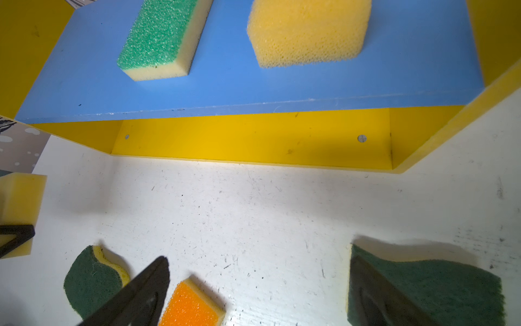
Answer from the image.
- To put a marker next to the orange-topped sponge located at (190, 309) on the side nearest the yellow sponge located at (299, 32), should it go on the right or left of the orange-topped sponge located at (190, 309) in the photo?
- right
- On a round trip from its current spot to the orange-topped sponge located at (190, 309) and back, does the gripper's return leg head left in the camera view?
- no
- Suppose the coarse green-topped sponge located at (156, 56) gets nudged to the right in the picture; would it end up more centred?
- yes
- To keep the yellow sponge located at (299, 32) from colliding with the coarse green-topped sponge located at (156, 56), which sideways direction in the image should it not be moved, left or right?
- left
